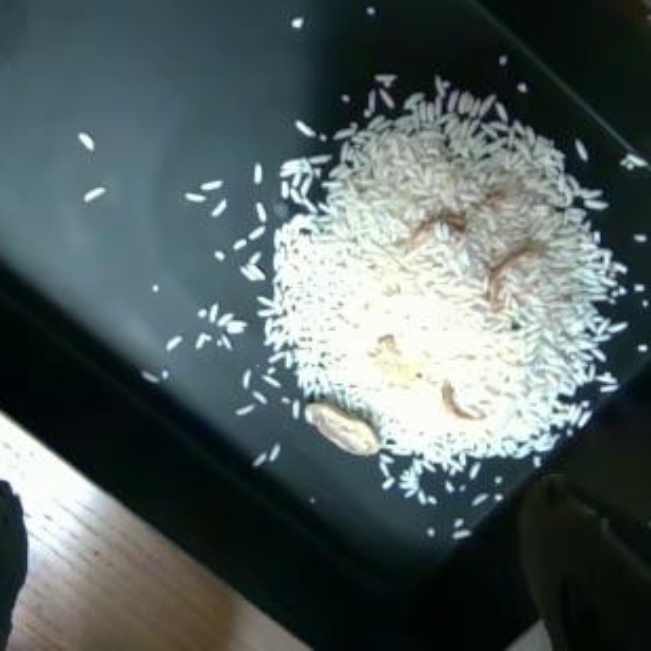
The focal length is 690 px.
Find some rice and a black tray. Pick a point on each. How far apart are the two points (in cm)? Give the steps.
Rice: at (443, 279), depth ≈ 21.3 cm
Black tray: at (106, 30), depth ≈ 20.7 cm
Difference across the image ≈ 12.8 cm
Depth difference = 21.3 - 20.7 = 0.6 cm
Straight-line distance = √(difference across the image² + depth difference²) = √(12.8² + 0.6²) = 12.8 cm
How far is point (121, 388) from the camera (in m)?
0.231
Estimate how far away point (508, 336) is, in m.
0.214
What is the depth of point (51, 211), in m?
0.220
